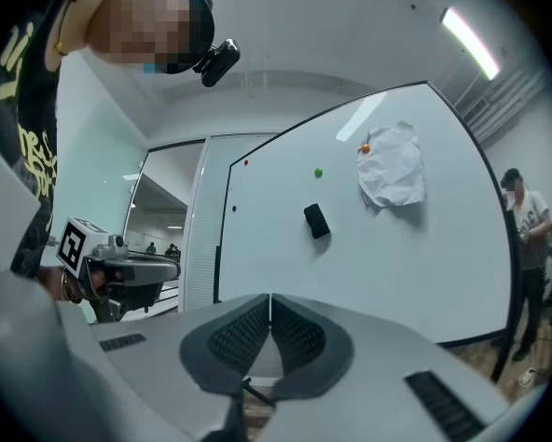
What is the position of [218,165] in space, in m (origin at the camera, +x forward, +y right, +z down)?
(1.275, -0.555, -0.545)

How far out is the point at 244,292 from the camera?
1.898ft

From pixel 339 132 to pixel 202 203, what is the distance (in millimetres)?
1114

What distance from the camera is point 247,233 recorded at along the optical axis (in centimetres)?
65.8

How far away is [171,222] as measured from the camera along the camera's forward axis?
3183 millimetres

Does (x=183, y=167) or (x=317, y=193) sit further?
(x=183, y=167)

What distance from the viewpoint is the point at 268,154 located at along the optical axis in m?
0.72

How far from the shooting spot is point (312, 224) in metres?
0.43

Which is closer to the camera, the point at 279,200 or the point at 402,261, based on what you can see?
the point at 402,261

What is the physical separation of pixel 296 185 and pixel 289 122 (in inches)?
60.90

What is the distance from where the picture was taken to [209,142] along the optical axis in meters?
1.39

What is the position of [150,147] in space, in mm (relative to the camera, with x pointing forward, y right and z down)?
(1473, -1757, -1057)

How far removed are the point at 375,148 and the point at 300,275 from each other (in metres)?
0.49

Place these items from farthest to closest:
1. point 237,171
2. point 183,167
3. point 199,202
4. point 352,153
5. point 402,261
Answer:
point 183,167 → point 199,202 → point 237,171 → point 352,153 → point 402,261

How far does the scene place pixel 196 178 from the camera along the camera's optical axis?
1.23 meters

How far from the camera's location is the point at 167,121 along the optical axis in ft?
5.21

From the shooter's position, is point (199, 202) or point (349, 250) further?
point (199, 202)

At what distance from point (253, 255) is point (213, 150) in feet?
4.27

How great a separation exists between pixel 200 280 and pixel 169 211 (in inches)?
110.68

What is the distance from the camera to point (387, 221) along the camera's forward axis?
0.33 meters

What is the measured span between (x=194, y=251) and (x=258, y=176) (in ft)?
2.55

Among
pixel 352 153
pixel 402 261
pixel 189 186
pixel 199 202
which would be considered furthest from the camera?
pixel 189 186

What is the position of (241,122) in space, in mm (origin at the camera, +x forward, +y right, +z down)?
(1556, -418, -1240)
